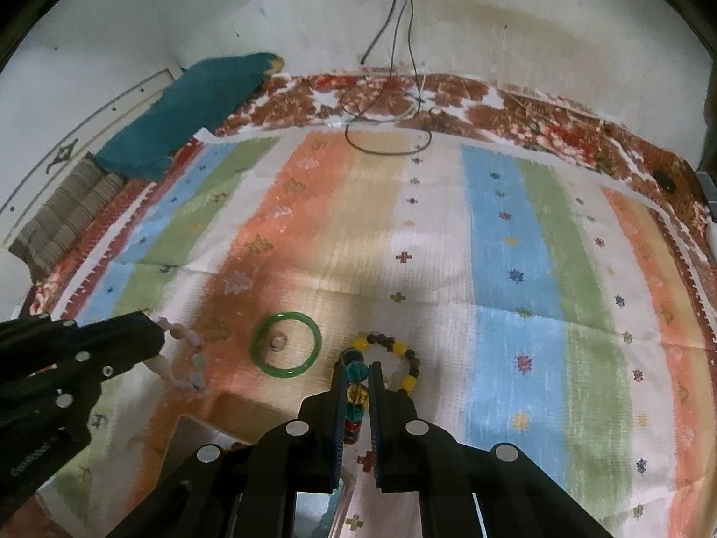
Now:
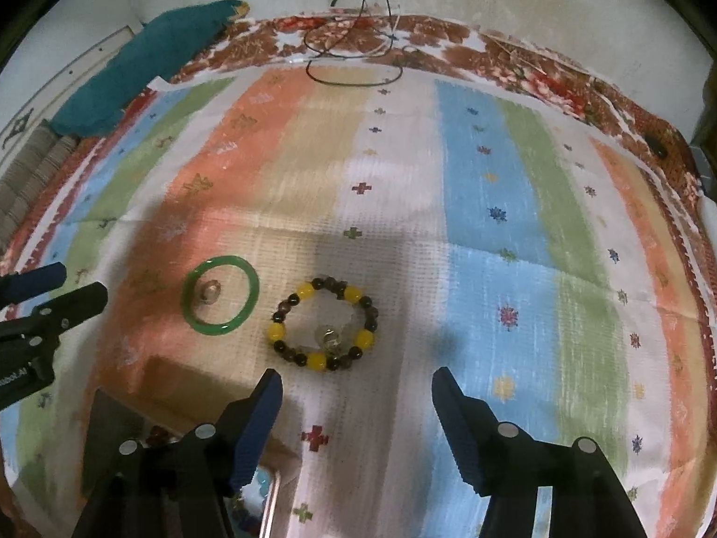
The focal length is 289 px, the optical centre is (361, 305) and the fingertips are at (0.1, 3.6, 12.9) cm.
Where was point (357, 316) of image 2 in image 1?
[403, 365]
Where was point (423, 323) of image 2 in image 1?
[455, 371]
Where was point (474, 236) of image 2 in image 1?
[497, 296]
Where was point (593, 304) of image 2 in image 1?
[599, 347]
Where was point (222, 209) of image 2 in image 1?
[284, 270]
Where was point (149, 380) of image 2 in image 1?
[219, 412]
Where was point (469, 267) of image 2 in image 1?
[492, 324]
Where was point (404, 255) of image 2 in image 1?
[439, 315]
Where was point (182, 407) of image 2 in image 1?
[252, 436]
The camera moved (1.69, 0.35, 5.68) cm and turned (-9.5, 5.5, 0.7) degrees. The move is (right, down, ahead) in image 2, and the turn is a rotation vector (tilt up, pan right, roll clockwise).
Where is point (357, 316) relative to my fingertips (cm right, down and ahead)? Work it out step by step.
In image 1: (403, 365)
Lens distortion: small
With the camera's turn undone = (403, 365) rotated by (9.5, -5.5, -0.7) degrees = (375, 316)
Parallax in x = 375 - 357 = 18 px
Pixels from centre = 375 - 361 = 14 px
Depth = (focal length * move right - pixels from centre * move ahead) / parallax = (289 * 1.69 - 14 * 5.68) / 18 = (488.41 - 79.52) / 18 = 408.89 / 18 = 22.7 cm
Right of the camera = (x - centre x) * depth / focal length = (357 - 361) * 22.7 / 289 = -0.3 cm
Down from the camera = (y - centre y) * depth / focal length = (316 - 305) * 22.7 / 289 = 0.9 cm
From the fingertips = (right, down, depth) - fingertips = (-0.3, 0.9, 22.7) - (0.1, 3.6, 12.9) = (-0.4, -2.7, 9.8) cm
Between the fingers? no
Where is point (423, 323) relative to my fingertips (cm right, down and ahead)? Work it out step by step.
In image 1: (455, 371)
Lens distortion: small
With the camera's turn undone = (455, 371) rotated by (9.5, -5.5, -0.7) degrees = (424, 320)
Parallax in y = 320 - 323 = -3 px, too small to triangulate
Depth by eye ~ 21.6 cm
Right of the camera = (x - centre x) * depth / focal length = (423 - 361) * 21.6 / 289 = 4.6 cm
Down from the camera = (y - centre y) * depth / focal length = (323 - 305) * 21.6 / 289 = 1.3 cm
From the fingertips = (right, down, depth) - fingertips = (4.6, 1.3, 21.6) - (0.1, 3.6, 12.9) = (4.5, -2.3, 8.7) cm
Between the fingers? no
